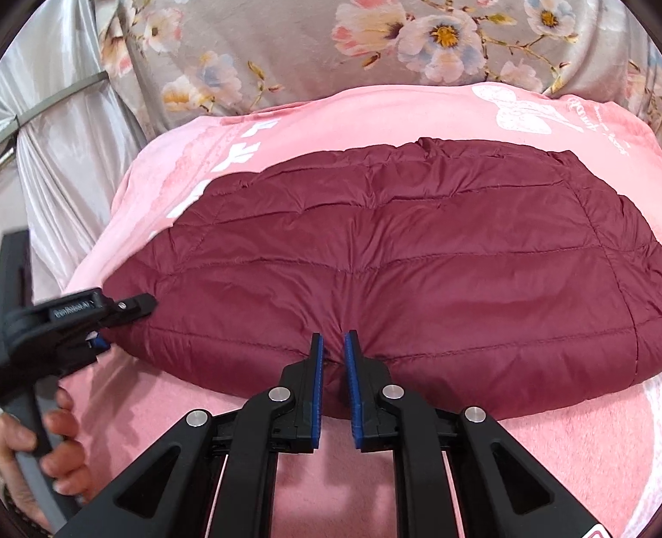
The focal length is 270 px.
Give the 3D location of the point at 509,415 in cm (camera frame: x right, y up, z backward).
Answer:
(8.6, -7.0, -9.3)

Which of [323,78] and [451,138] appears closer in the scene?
[451,138]

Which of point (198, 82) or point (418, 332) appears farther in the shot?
point (198, 82)

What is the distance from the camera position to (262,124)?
598 millimetres

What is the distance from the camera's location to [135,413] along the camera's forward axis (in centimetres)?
15.0

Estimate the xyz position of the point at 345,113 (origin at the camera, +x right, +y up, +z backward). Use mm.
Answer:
(30, 319, -481)

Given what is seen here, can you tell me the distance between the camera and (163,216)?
1.375 ft

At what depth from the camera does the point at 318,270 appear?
0.540 feet

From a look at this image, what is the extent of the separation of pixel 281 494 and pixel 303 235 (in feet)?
0.546

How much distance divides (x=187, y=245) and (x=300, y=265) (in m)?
0.133

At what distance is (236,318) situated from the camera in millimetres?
149

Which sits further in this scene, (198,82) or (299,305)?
(198,82)

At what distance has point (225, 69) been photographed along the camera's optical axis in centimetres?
52.0

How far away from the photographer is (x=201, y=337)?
14.5 cm

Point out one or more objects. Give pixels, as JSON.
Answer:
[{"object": "pink blanket", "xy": [546, 452]}]

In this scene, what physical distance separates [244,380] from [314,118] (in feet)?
1.778

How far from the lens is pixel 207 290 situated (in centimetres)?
17.4

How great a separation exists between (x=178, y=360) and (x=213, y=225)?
0.458 ft
